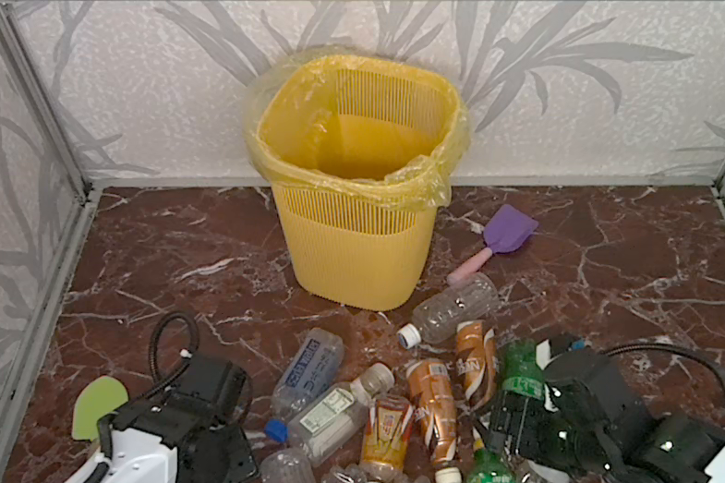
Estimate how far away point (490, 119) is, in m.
1.19
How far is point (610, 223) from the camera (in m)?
1.19
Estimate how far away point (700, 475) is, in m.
0.55
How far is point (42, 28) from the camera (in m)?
1.04
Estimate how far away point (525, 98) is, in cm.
115.5
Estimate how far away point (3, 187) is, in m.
1.05
